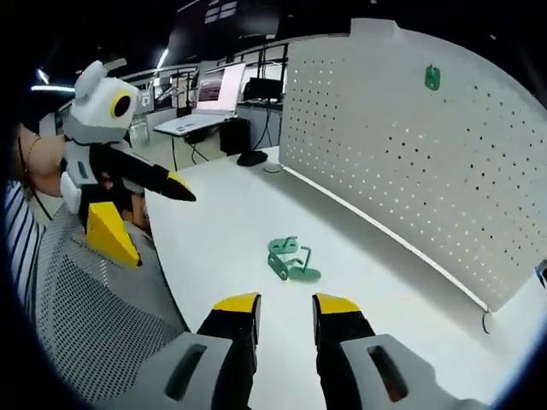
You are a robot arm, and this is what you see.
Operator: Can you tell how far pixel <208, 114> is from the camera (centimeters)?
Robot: Approximately 68.2 cm
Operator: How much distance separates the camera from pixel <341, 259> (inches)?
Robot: Approximately 10.8 in
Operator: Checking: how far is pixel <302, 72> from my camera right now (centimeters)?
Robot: Approximately 33.9 cm
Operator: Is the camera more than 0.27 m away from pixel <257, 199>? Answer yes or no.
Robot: Yes
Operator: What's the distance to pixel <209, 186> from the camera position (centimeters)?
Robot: Approximately 41.3 cm
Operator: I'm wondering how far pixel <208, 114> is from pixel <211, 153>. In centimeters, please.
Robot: Approximately 223.3 cm
